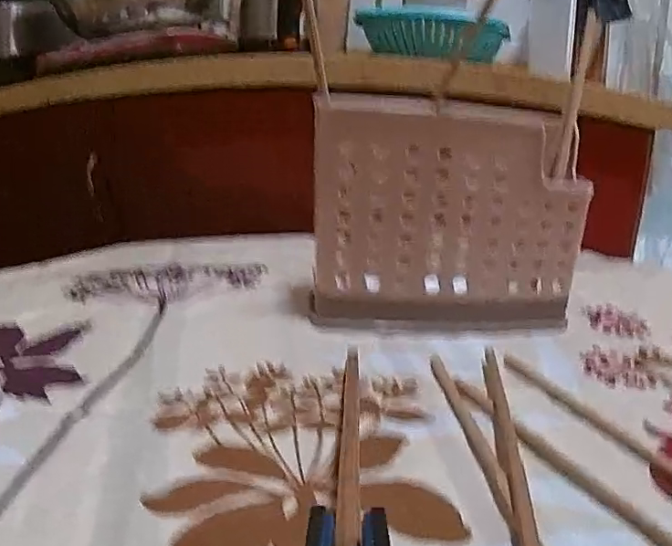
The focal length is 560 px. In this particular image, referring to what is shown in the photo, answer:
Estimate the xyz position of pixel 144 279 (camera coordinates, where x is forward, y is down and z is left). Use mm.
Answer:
(445, 2, 156)

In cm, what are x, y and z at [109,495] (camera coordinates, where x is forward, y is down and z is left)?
(20.9, 8.9, 9.7)

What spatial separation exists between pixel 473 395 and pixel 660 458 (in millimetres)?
106

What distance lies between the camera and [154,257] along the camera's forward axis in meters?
0.530

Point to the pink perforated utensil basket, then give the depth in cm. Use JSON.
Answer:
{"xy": [442, 237], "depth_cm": 34.8}

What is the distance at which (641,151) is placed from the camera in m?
0.662

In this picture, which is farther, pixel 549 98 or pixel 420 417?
pixel 549 98

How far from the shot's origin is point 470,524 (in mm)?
200

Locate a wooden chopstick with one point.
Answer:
[348,456]

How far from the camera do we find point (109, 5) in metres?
0.847

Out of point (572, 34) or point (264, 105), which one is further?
point (572, 34)

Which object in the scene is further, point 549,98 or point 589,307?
point 549,98

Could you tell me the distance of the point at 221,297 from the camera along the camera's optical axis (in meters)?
0.411

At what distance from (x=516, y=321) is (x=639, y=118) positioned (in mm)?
438

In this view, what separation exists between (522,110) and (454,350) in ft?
1.461

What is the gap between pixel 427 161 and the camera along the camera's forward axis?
1.075 ft

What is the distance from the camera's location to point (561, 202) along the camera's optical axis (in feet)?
1.134

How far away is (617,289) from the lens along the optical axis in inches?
18.72

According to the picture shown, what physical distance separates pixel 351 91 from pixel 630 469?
22.66 inches
